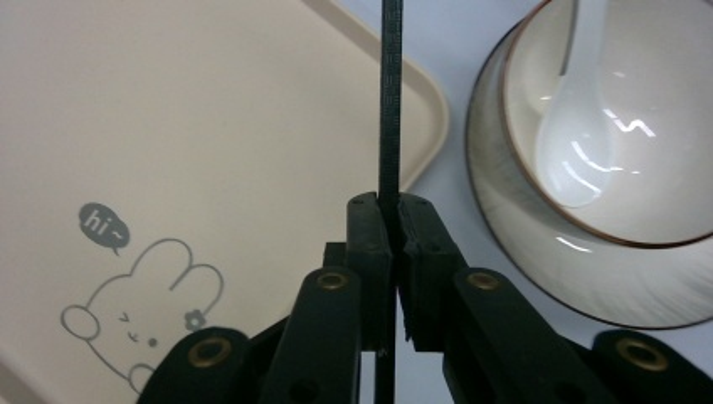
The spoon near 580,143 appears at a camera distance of 18.6 centimetres.
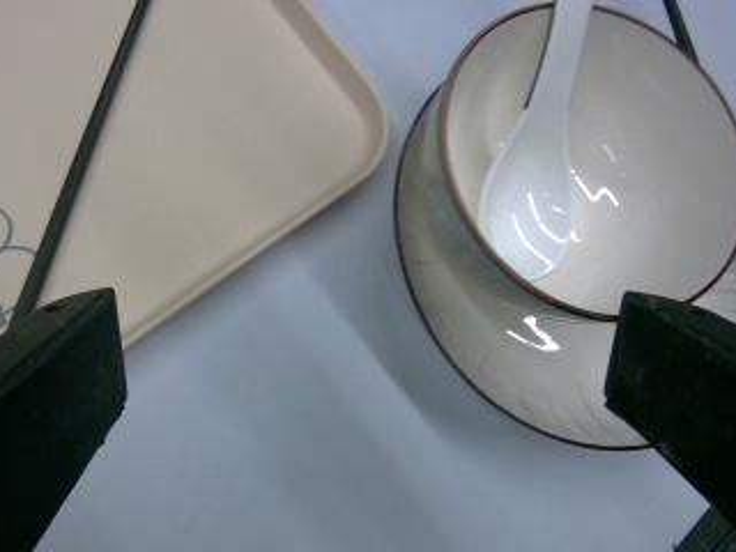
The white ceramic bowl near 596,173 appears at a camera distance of 22.7 centimetres.
